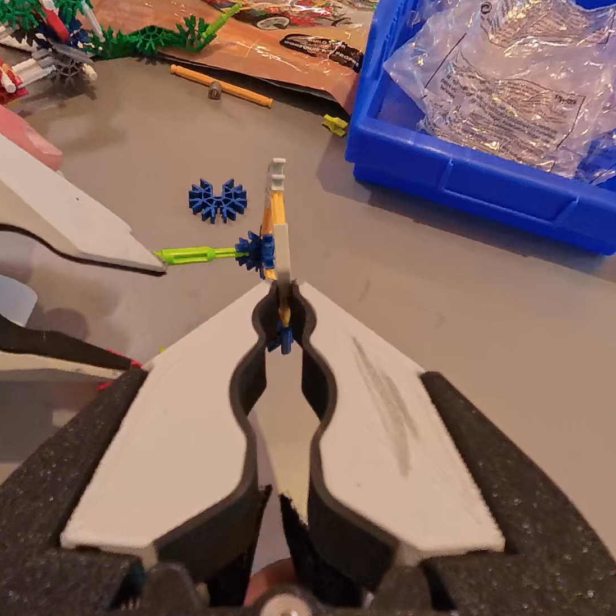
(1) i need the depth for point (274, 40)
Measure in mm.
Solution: 389
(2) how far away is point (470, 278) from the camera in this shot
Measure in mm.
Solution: 298
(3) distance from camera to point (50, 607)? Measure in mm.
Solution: 52
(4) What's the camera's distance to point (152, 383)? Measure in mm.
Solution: 90
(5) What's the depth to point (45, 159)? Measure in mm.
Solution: 155
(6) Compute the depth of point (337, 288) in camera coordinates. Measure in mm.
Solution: 278
